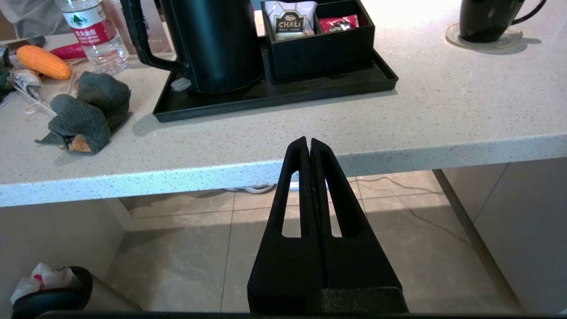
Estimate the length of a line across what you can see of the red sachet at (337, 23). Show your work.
True span ≈ 6.3 cm
Edge pixels: (321, 26), (357, 20)
Span in the image = √((357 - 321)² + (26 - 20)²) = 36 px
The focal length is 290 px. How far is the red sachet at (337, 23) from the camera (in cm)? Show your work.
Depth = focal length × true span / span in the image = 290 × 6.3 / 36 = 50.8 cm
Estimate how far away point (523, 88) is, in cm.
40.3
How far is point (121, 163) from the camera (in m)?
0.376
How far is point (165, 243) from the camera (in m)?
1.332
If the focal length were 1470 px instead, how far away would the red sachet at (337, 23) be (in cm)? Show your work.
Depth = focal length × true span / span in the image = 1470 × 6.3 / 36 = 257.2 cm
